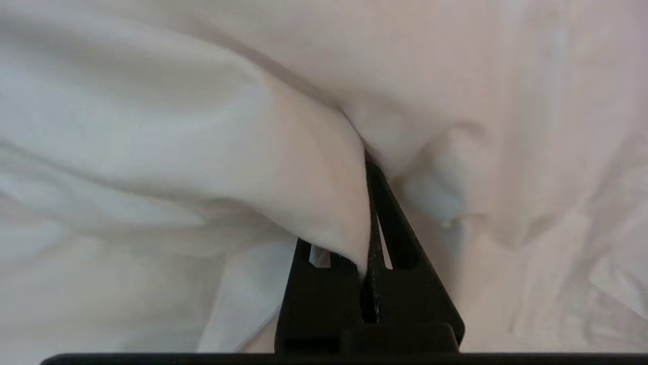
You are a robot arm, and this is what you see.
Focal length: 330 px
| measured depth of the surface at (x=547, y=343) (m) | 0.396 |
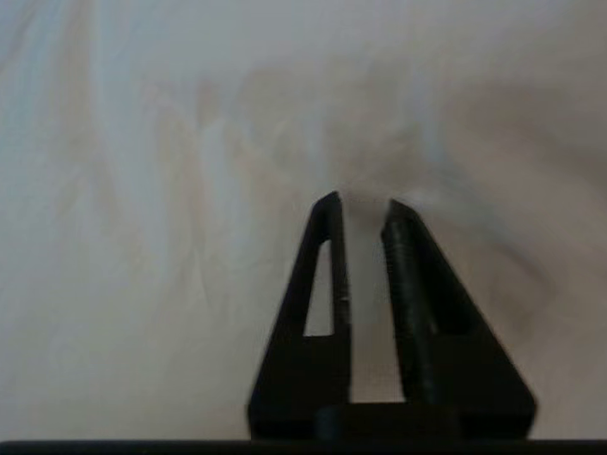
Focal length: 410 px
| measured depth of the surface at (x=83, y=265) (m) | 0.219 |
